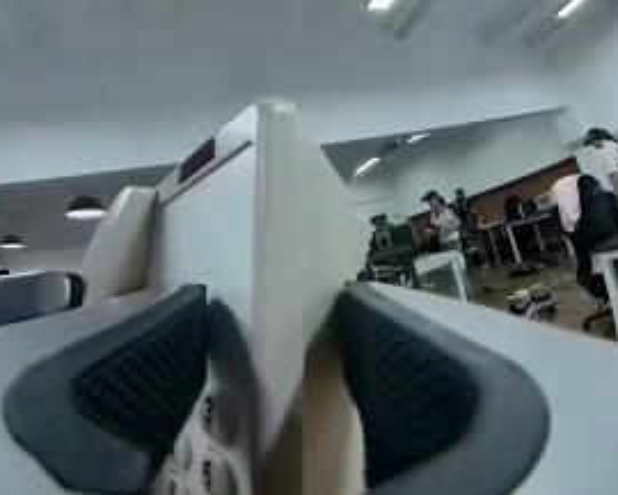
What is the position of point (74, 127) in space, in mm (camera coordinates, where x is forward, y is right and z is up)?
(2740, -2256, 1005)

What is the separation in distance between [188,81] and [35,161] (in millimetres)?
1723

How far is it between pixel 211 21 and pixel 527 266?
5.905 m

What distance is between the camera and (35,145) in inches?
103.66

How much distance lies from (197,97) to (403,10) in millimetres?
2695

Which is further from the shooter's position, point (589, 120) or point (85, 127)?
point (589, 120)

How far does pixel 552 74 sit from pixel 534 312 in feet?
13.294

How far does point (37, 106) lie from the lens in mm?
2629

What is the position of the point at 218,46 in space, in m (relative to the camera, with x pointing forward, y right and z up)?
(3.149, -0.962, 2.080)

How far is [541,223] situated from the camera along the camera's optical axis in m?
6.337

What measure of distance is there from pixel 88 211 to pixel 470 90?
216.82 inches

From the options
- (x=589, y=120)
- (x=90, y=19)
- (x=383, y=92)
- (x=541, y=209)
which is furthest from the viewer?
(x=541, y=209)

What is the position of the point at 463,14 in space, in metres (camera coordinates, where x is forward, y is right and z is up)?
(3.698, 2.171, 2.881)

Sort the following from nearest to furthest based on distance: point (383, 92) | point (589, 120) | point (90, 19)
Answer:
1. point (90, 19)
2. point (383, 92)
3. point (589, 120)

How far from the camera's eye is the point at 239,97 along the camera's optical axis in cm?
320.2

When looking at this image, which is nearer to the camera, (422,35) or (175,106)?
(175,106)

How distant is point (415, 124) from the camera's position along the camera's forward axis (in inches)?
149.12

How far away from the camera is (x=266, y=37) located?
3.310m

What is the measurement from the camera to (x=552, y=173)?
5498 millimetres

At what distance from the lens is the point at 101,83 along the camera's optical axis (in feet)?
9.209

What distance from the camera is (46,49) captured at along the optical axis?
2627 mm

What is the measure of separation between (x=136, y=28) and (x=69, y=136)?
4.575ft

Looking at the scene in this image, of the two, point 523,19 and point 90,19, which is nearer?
point 90,19
